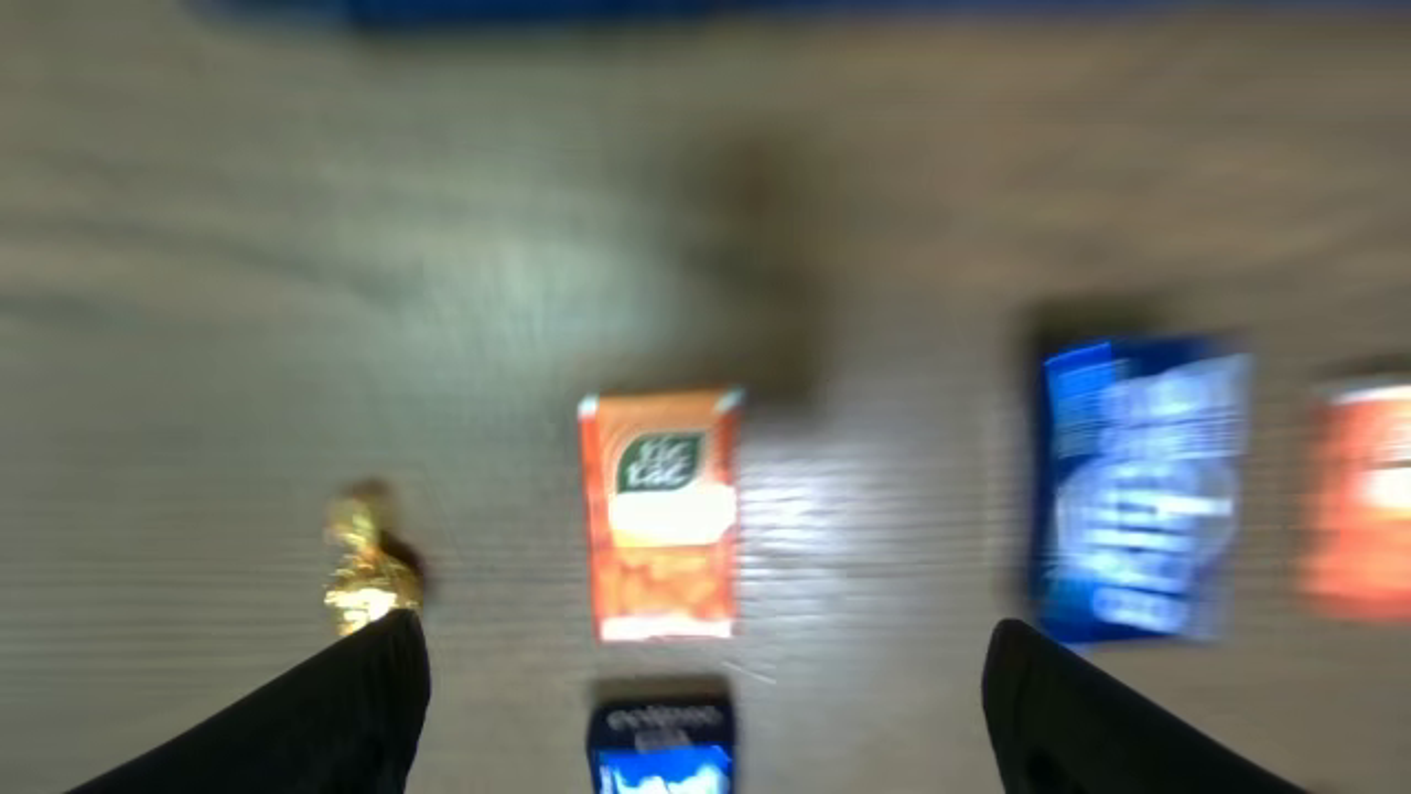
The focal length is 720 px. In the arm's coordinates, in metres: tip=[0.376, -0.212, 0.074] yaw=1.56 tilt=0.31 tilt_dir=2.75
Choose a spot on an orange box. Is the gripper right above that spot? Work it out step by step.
Orange box: at (658, 512)
Spot straight below the gripper: (676, 505)
Gap right in the picture ≈ -0.004 m
Gap up in the picture ≈ -0.002 m
Picture right, in the arm's axes = (cos(yaw), sin(yaw)) = (cos(1.56), sin(1.56)) = (0.011, 1.000)
Picture up, in the arm's axes = (-sin(yaw), cos(yaw)) = (-1.000, 0.011)
Move = gap right × picture right + gap up × picture up = -0.004 × (0.011, 1.000) + (-0.002) × (-1.000, 0.011) = (0.002, -0.004) m
Goal = tip + move = (0.376, -0.212) + (0.002, -0.004) = (0.378, -0.216) m
Length of the move = √(0.002² + (-0.004)²) = 0.004 m
Lined up (within 0.02 m)? 0.004 < 0.02, so yes
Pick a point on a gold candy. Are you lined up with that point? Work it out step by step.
Gold candy: at (362, 559)
Spot straight below the gripper: (676, 505)
Gap right in the picture ≈ -0.079 m
Gap up in the picture ≈ -0.019 m
Picture right, in the arm's axes = (cos(yaw), sin(yaw)) = (cos(1.56), sin(1.56)) = (0.011, 1.000)
Picture up, in the arm's axes = (-sin(yaw), cos(yaw)) = (-1.000, 0.011)
Move = gap right × picture right + gap up × picture up = -0.079 × (0.011, 1.000) + (-0.019) × (-1.000, 0.011) = (0.018, -0.079) m
Goal = tip + move = (0.376, -0.212) + (0.018, -0.079) = (0.394, -0.291) m
Length of the move = √(0.018² + (-0.079)²) = 0.081 m
Lined up (within 0.02 m)? 0.081 ≥ 0.02, so no
